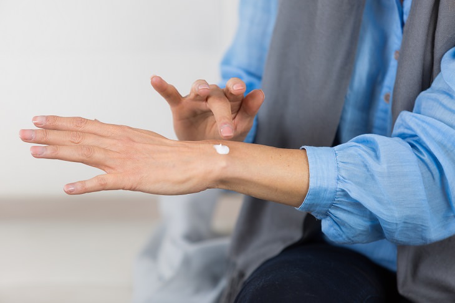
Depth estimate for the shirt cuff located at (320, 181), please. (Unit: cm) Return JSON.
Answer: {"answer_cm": 69.3}
